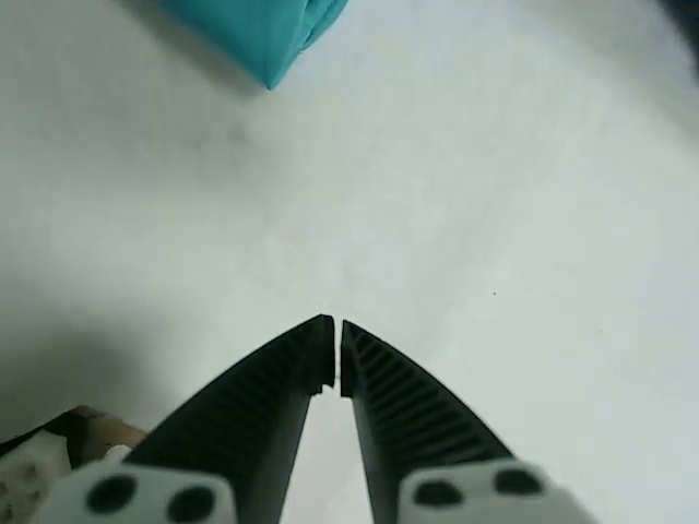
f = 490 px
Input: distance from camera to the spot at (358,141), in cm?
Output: 17.2cm
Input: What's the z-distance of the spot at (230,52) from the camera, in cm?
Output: 15.4cm
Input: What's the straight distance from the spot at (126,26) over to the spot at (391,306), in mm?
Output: 129mm
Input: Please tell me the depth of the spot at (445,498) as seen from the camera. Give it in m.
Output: 0.074m
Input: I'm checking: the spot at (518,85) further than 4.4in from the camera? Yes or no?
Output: Yes
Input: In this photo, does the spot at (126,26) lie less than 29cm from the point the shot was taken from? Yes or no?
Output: Yes
